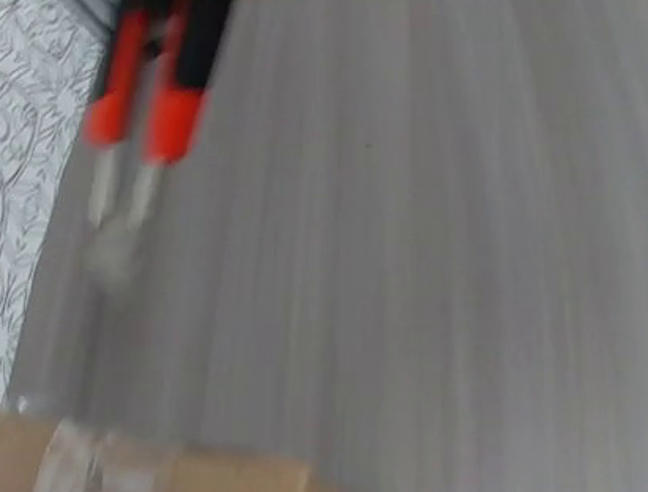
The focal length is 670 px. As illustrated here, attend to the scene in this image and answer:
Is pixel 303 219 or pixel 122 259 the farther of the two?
pixel 303 219

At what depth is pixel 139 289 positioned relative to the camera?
436 mm

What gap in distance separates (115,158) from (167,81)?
0.090 feet

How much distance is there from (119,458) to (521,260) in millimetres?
230

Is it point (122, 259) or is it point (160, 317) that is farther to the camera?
point (160, 317)

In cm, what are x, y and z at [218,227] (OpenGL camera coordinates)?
(-6.8, 1.2, -43.2)

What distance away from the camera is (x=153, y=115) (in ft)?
0.540

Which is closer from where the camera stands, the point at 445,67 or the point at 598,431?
the point at 598,431

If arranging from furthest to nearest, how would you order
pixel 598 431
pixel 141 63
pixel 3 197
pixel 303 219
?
1. pixel 3 197
2. pixel 303 219
3. pixel 598 431
4. pixel 141 63

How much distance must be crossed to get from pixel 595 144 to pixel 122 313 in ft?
1.038

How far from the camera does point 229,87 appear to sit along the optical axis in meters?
0.501

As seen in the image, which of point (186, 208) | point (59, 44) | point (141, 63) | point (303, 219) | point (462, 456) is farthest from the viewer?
point (59, 44)

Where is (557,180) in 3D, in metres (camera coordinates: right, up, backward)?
(0.127, 0.037, -0.345)

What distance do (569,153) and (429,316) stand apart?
12.1 centimetres

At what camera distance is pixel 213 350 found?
1.259 ft

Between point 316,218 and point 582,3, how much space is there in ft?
0.758

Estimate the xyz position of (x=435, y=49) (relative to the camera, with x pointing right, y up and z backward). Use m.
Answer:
(0.075, 0.132, -0.428)

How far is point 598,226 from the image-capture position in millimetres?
321

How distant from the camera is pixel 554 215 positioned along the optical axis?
1.101 ft

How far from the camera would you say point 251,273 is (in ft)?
1.315

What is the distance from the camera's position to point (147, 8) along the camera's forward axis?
0.160 m

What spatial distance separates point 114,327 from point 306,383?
0.510ft

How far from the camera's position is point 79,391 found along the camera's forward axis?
41.5cm
